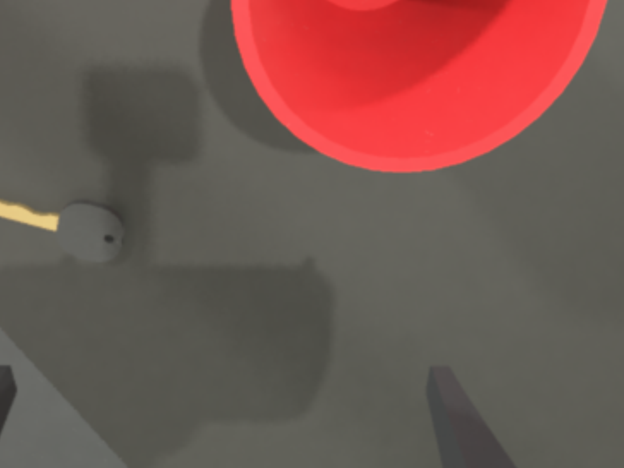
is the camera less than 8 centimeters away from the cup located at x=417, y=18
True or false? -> False
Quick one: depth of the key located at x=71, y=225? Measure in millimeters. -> I'd say 247 millimeters.
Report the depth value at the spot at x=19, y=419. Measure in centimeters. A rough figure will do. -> 158 centimeters.
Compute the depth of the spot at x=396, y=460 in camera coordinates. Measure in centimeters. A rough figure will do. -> Maybe 33 centimeters.
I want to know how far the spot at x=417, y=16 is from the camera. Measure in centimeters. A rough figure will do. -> About 19 centimeters.
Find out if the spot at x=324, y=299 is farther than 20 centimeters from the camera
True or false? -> True
